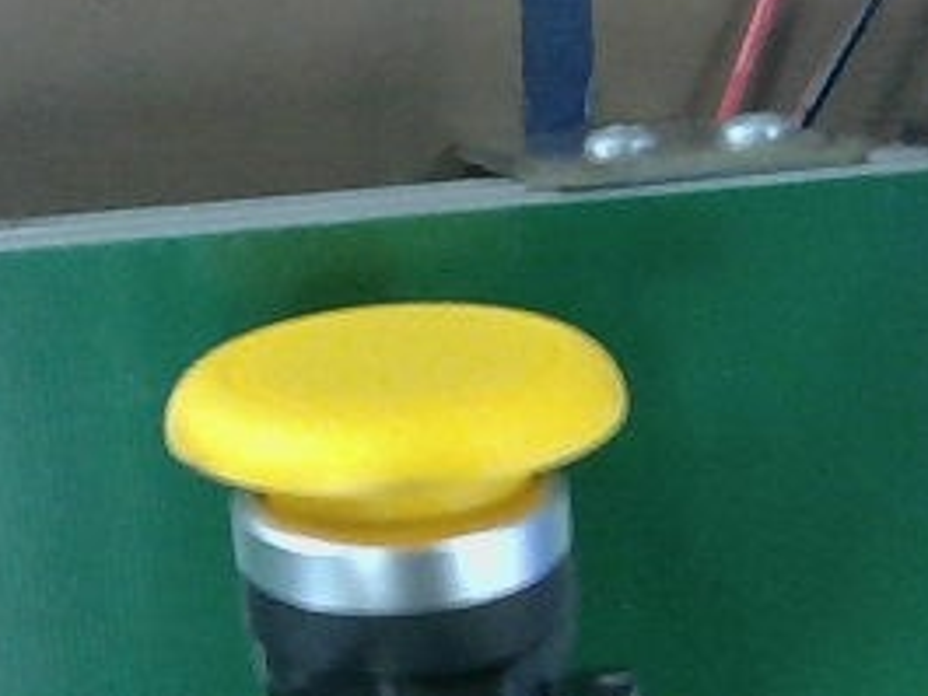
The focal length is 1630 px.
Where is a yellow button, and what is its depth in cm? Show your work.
Position in the image: (397, 424)
Endpoints: (166, 423), (621, 423)
Apparent size = 621 - 166 = 455 px
Physical size: about 4.0 cm
Distance = focal length * physical size / apparent size = 1630 * 4.0 / 455 = 14.3 cm
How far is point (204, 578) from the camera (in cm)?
17.5
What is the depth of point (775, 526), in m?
0.175
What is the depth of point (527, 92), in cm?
23.6
